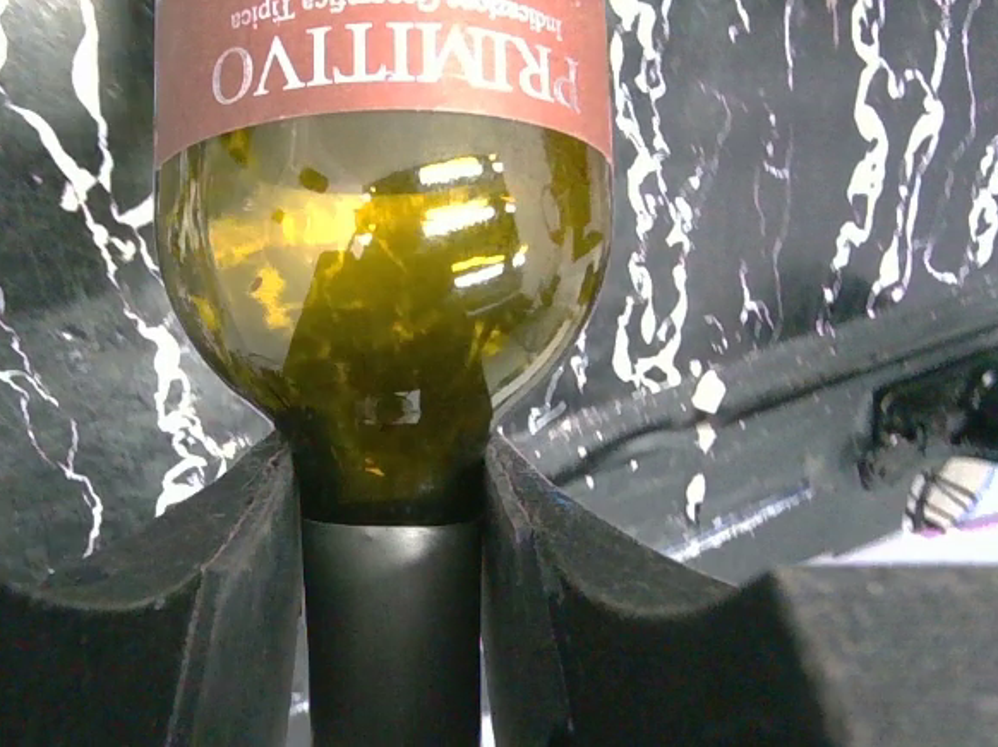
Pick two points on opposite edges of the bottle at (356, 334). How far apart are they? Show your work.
Real span ~ 5.9 cm
Opposite edges: (189, 334), (577, 334)
Span in the image = 577 - 189 = 388 px
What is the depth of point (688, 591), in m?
0.067
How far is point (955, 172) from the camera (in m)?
0.394
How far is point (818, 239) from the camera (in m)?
0.367
